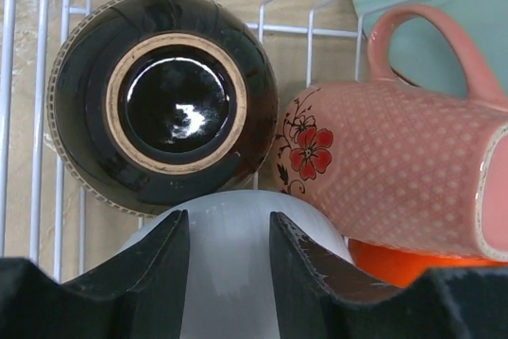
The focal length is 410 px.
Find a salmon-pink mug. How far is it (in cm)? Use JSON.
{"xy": [422, 166], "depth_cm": 14.2}
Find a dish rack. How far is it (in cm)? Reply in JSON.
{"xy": [77, 4], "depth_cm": 22.8}
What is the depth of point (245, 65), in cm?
16.3
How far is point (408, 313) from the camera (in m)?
0.043
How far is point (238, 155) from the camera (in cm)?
16.6
